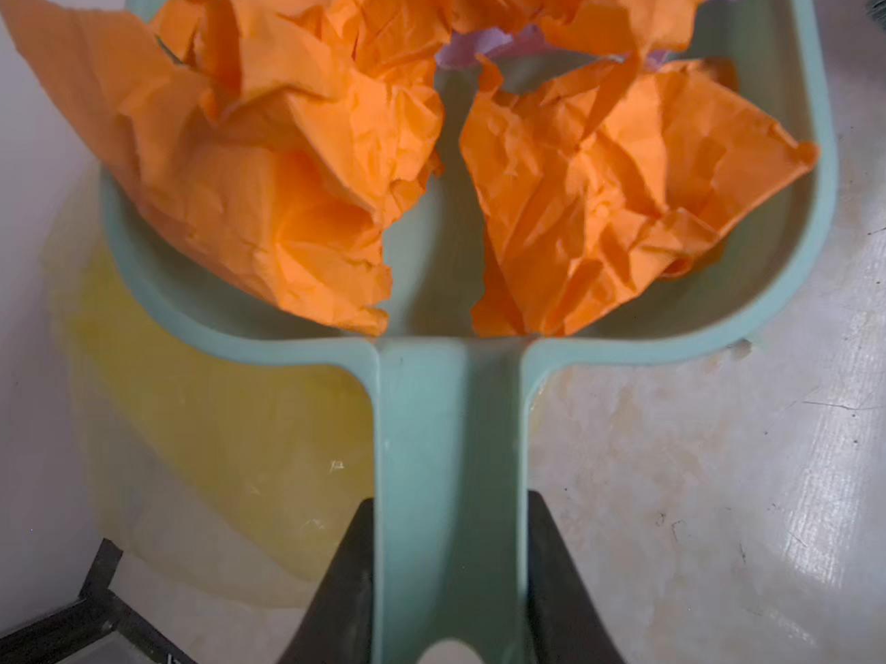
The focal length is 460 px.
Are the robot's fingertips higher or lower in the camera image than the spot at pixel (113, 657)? Higher
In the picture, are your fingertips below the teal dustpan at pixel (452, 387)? Yes
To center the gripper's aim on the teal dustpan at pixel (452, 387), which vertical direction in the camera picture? Up
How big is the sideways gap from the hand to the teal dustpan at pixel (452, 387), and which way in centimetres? Right by 0.3 cm
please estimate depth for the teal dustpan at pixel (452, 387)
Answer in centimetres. 8.3 cm
